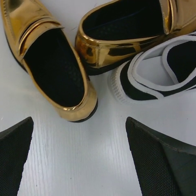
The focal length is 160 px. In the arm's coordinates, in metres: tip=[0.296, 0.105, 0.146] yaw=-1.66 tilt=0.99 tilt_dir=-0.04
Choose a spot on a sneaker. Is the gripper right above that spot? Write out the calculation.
Sneaker: pixel (155, 77)
Where the gripper would land: (83, 119)
Offset right in the picture ≈ 0.114 m
Offset up in the picture ≈ 0.064 m
Picture right, in the arm's axes = (cos(yaw), sin(yaw)) = (cos(-1.66), sin(-1.66)) = (-0.089, -0.996)
Picture up, in the arm's axes = (-sin(yaw), cos(yaw)) = (0.996, -0.089)
Move = offset right × picture right + offset up × picture up = 0.114 × (-0.089, -0.996) + 0.064 × (0.996, -0.089) = (0.054, -0.119) m
New position = tip + move = (0.296, 0.105) + (0.054, -0.119) = (0.350, -0.014) m
Distance to move = √(0.054² + (-0.119)²) = 0.131 m
Lined up (within 0.02 m)? 0.131 ≥ 0.02, so no
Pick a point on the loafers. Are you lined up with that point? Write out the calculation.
Loafers: pixel (54, 69)
Where the gripper would land: (83, 119)
Offset right in the picture ≈ -0.035 m
Offset up in the picture ≈ 0.066 m
Picture right, in the arm's axes = (cos(yaw), sin(yaw)) = (cos(-1.66), sin(-1.66)) = (-0.089, -0.996)
Picture up, in the arm's axes = (-sin(yaw), cos(yaw)) = (0.996, -0.089)
Move = offset right × picture right + offset up × picture up = -0.035 × (-0.089, -0.996) + 0.066 × (0.996, -0.089) = (0.069, 0.029) m
New position = tip + move = (0.296, 0.105) + (0.069, 0.029) = (0.365, 0.134) m
Distance to move = √(0.069² + 0.029²) = 0.075 m
Lined up (within 0.02 m)? 0.075 ≥ 0.02, so no
